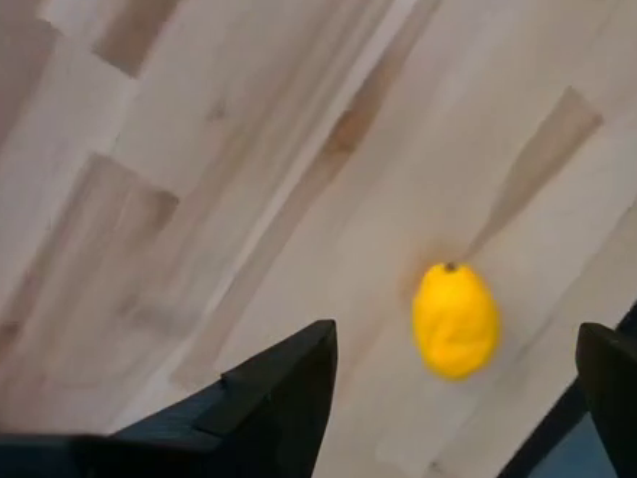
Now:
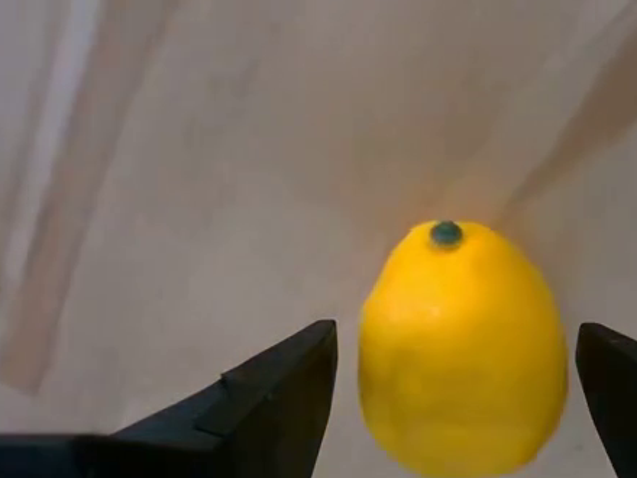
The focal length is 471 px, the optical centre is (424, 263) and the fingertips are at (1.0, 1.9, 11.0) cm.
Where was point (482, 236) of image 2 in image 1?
[462, 268]
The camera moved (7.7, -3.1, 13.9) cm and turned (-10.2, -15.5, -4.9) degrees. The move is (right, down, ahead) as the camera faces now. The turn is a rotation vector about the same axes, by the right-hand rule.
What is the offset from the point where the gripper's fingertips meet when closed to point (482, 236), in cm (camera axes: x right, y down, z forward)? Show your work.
Same point in image 1: (462, 268)
Lens distortion: small
Without the rotation = (462, 268) rotated by (10.2, 15.5, 4.9) degrees = (601, 190)
Shift in x = 601 - 482 = 119 px
Pixels from centre = 601 - 424 = 177 px
Depth = (focal length * move right - pixels from centre * move ahead) / shift = (471 * 7.7 - 177 * 13.9) / 119 = (3626.7 - 2460.3) / 119 = 1166.4 / 119 = 9.8 cm
Right of the camera = (x - centre x) * depth / focal length = (482 - 424) * 9.8 / 471 = 1.2 cm
Down from the camera = (y - centre y) * depth / focal length = (236 - 263) * 9.8 / 471 = -0.6 cm
From the fingertips = (right, down, depth) - fingertips = (1.2, -0.6, 9.8) - (1.0, 1.9, 11.0) = (0.2, -2.5, -1.2) cm
Between the fingers? no
